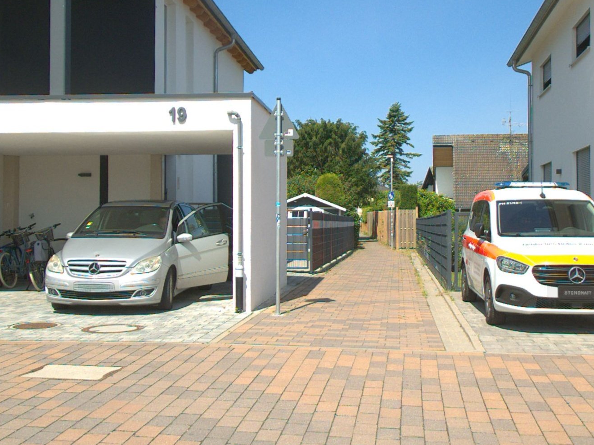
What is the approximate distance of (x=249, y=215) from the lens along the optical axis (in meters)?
10.6

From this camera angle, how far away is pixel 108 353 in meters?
7.39

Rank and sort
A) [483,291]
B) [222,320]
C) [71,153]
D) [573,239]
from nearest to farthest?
[573,239]
[222,320]
[483,291]
[71,153]

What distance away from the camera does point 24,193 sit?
1548cm

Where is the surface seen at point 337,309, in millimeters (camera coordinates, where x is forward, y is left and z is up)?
(11091, -621, -1260)

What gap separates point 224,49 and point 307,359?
571 inches

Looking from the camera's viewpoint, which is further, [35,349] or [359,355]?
[35,349]

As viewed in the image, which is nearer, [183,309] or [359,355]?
[359,355]

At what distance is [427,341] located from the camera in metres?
8.15

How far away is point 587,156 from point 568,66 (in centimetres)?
232

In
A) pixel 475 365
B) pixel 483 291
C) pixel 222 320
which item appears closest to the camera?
pixel 475 365

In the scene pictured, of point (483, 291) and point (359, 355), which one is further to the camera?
point (483, 291)

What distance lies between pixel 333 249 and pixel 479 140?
130ft

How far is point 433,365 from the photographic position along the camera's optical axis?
22.6ft

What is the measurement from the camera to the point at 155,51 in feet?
49.5

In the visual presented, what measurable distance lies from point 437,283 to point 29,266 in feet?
27.7

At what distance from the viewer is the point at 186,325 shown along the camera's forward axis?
9.14 m

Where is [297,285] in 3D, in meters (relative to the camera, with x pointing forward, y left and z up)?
(14.85, 0.00, -1.22)

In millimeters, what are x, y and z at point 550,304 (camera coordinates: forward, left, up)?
(8669, -3029, -932)

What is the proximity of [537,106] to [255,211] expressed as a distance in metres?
12.3

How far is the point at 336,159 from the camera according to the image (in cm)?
4591

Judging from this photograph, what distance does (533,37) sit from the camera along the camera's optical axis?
1844 centimetres

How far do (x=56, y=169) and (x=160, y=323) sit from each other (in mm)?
7229
